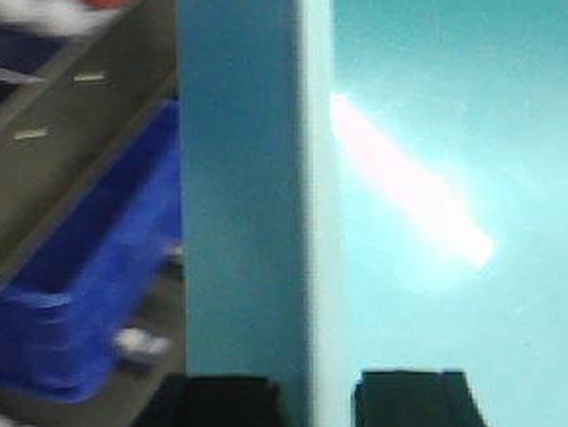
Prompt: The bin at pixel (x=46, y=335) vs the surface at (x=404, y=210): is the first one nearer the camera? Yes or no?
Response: No.

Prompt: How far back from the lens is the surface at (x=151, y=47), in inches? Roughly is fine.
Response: Roughly 24 in.

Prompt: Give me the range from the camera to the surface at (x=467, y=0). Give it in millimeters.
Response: Roughly 247 mm from the viewpoint.

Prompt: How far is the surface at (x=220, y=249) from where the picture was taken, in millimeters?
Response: Looks like 176 mm.

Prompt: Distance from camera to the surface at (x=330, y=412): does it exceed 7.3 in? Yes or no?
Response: No.

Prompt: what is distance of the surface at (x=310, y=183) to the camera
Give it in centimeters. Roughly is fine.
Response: Depth: 11 cm.

